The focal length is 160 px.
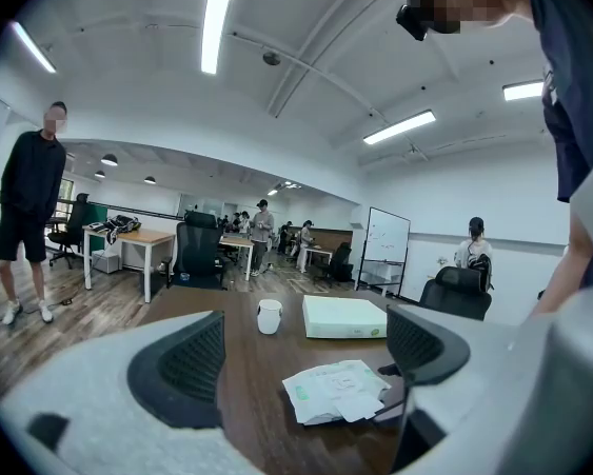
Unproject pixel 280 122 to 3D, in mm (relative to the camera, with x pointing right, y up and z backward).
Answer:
(-362, 2462, -2965)

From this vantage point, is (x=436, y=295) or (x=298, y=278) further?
(x=298, y=278)

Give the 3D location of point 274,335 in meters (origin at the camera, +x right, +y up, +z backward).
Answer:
(-0.073, -0.312, -0.461)

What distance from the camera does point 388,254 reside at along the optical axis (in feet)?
8.921

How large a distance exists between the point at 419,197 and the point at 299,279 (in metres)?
3.281

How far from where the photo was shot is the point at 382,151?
3173 mm

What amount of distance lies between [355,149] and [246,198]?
3.542 meters

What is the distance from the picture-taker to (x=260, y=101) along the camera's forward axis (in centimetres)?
262.5

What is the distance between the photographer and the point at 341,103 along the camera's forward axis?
2.265 metres

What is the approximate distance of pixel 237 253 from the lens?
4.460 metres

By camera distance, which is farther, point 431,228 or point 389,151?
point 389,151

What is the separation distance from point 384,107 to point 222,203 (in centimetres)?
479.5

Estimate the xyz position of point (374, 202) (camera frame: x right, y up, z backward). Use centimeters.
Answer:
(205.0, 91.9, -386.3)

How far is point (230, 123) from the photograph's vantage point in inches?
100.87

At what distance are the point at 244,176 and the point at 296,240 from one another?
265.0 centimetres

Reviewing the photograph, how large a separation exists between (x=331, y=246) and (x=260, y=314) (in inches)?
184.89

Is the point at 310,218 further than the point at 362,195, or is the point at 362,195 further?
the point at 310,218

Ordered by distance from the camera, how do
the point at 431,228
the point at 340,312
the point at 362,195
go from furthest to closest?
the point at 362,195 → the point at 431,228 → the point at 340,312

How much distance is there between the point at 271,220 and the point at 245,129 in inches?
77.34

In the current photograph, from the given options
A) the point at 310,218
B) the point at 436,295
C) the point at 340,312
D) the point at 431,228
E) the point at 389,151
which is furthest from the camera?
the point at 310,218

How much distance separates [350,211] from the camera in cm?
455.7

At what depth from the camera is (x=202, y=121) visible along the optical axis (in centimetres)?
234.9

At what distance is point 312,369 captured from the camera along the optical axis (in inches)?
11.43
